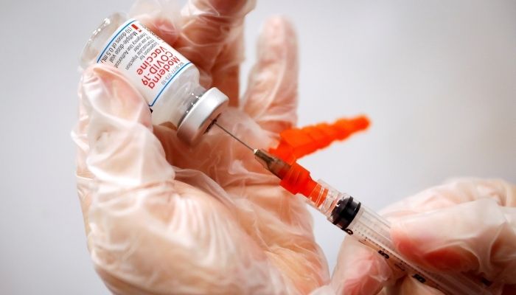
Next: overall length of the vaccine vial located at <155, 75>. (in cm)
5.0 cm
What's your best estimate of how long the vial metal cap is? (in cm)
2.1 cm
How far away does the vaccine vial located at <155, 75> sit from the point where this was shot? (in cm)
20.1 cm
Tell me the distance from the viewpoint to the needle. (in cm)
23.0 cm
